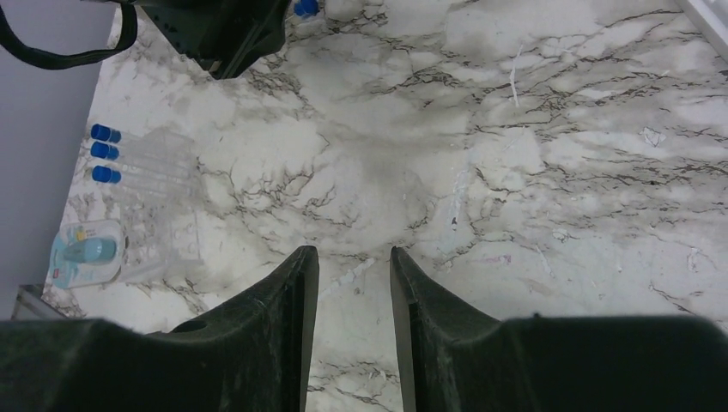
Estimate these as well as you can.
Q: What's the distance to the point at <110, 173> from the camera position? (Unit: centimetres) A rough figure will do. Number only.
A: 30
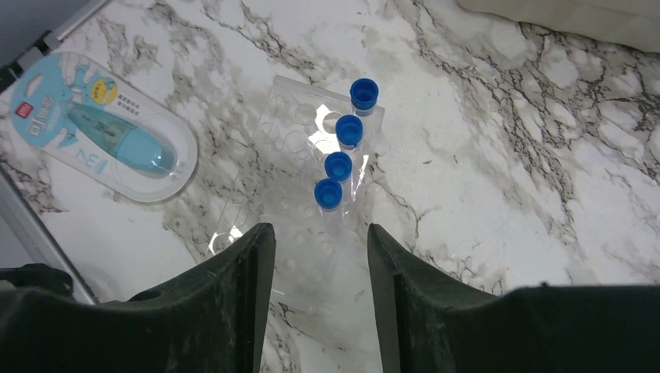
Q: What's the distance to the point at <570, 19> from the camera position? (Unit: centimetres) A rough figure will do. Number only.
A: 22
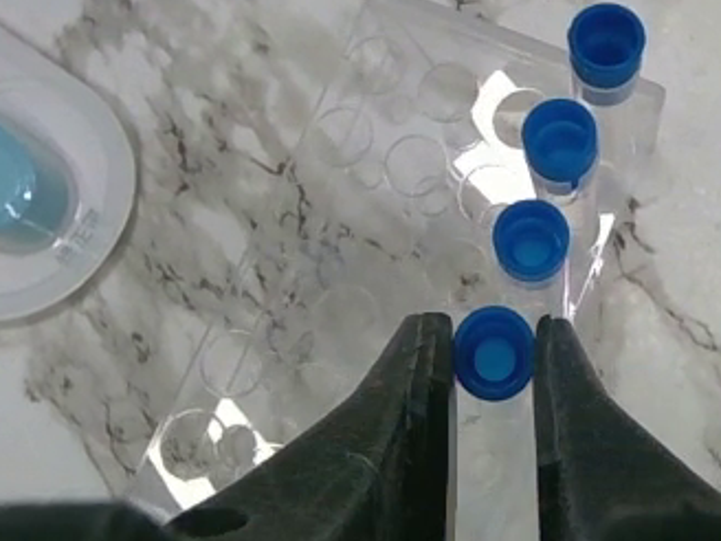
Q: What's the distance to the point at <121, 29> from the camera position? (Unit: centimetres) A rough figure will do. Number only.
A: 28
